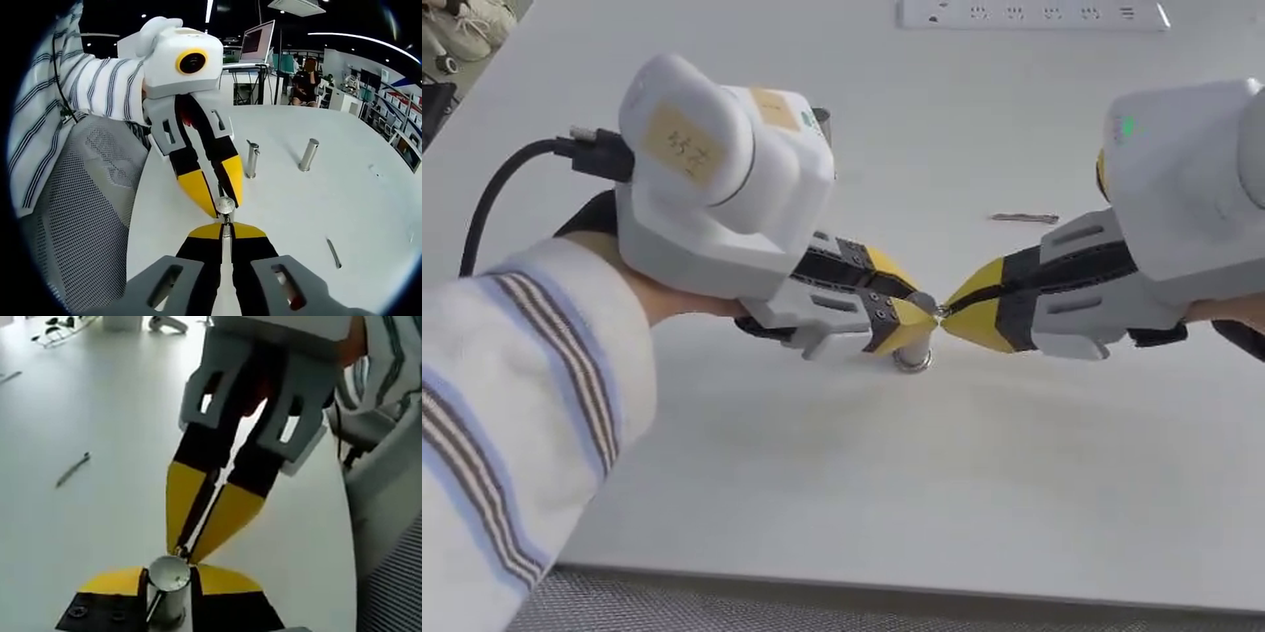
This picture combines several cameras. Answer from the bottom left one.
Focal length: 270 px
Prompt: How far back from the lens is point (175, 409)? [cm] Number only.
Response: 36.0

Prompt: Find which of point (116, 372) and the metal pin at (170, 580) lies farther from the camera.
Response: point (116, 372)

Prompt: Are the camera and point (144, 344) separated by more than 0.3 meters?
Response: Yes.

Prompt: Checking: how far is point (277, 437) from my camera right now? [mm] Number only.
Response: 133

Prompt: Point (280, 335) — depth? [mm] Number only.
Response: 123

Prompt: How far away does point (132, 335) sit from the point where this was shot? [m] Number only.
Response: 0.658

